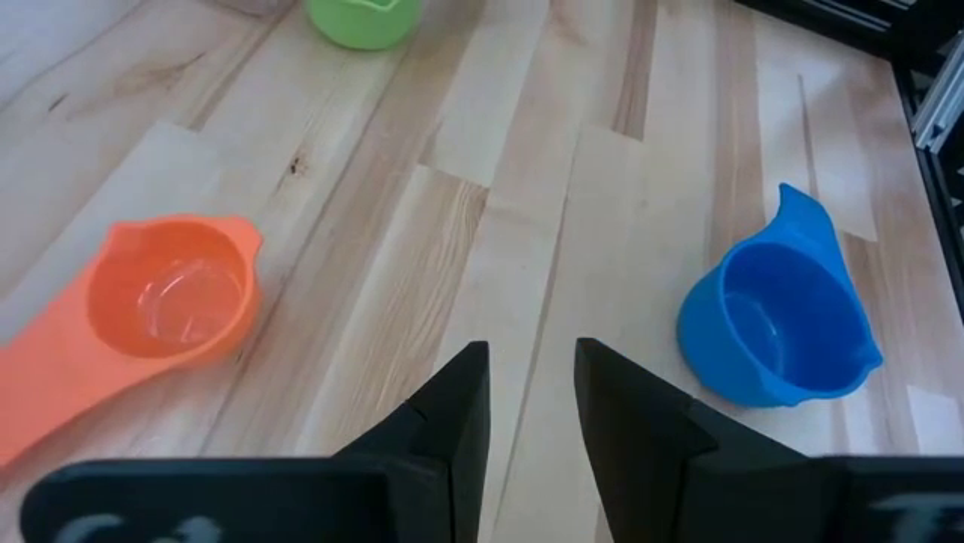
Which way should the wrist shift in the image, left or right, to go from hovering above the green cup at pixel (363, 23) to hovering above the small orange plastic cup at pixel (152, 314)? left
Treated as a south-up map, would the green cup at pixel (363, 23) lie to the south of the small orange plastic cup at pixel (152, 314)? yes
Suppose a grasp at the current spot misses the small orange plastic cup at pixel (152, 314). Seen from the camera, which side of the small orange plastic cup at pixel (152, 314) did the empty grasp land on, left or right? right
